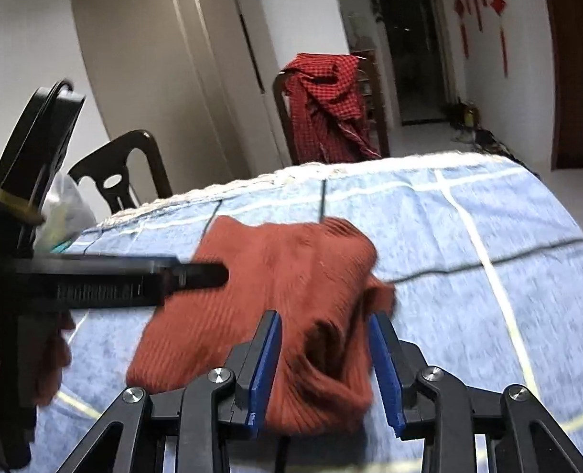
The sweater @ x=286, y=287 and the table @ x=564, y=306 are 22cm apart.
Seen from the camera, the table @ x=564, y=306 lies at a depth of 15cm.
When pixel x=493, y=28 and the sweater @ x=286, y=287 are compared by distance to the camera, the closer is the sweater @ x=286, y=287.
As the crow flies, pixel x=521, y=347 to pixel x=302, y=472 is 17cm.
In terms of distance to the camera, between pixel x=229, y=419 and pixel x=302, y=472 the larger belongs to pixel x=302, y=472.
